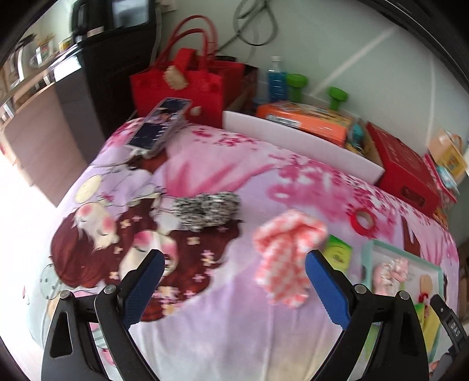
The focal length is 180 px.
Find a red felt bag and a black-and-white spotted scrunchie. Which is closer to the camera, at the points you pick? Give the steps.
Red felt bag: pixel (214, 82), depth ≈ 32.8 cm
Black-and-white spotted scrunchie: pixel (204, 210), depth ≈ 23.3 cm
Depths: 23.3 < 32.8
Closer to the camera: black-and-white spotted scrunchie
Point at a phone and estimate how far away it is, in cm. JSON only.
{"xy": [165, 119], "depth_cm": 33.1}
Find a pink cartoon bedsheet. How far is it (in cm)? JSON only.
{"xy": [210, 324], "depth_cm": 17.0}
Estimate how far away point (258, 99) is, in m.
0.563
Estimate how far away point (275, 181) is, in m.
0.302
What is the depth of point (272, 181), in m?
0.303
